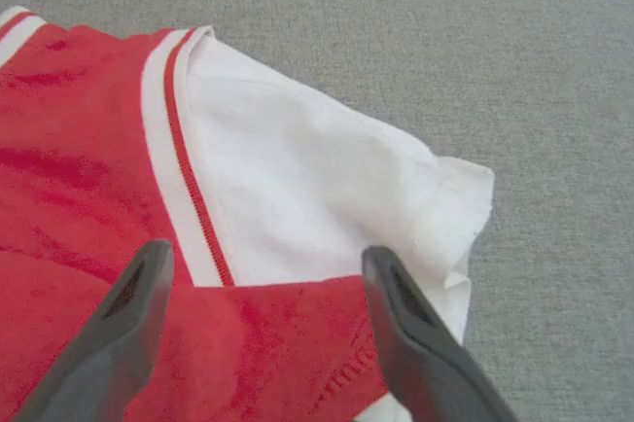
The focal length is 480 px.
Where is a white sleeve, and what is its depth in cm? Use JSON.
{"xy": [323, 186], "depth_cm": 15.8}
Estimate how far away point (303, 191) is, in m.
0.159
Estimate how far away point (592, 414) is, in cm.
14.6
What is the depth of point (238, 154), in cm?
16.5
